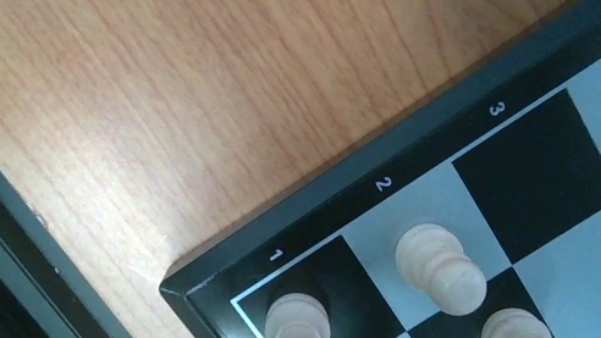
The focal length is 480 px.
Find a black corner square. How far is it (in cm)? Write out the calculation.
Location: (536, 178)
Edges: (482, 211), (593, 142)
Span in the image = √((593 - 482)² + (211 - 142)²) = 131 px
Physical span ≈ 3.1 cm
Distance from the camera = focal length · physical span / span in the image = 480 · 3.1 / 131 = 11.4 cm
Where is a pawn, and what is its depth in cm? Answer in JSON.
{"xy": [431, 260], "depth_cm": 10.2}
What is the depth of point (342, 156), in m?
0.128
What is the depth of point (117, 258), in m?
0.135
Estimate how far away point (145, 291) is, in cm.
13.7
